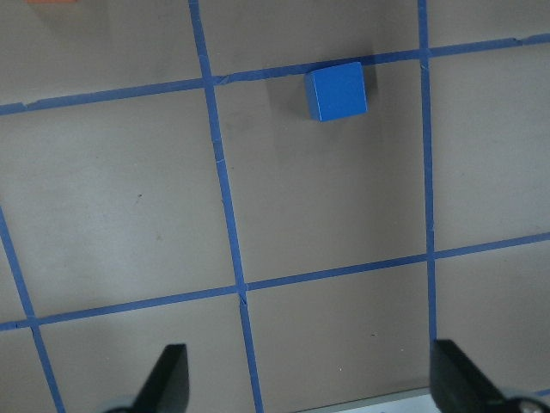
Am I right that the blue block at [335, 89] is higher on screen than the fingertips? Yes.
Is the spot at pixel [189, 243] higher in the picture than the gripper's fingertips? Yes.
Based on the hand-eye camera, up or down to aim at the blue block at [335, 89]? In the picture, up.
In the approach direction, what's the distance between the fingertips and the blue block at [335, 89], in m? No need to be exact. About 0.25 m.
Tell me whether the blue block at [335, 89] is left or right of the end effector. I'd say right.
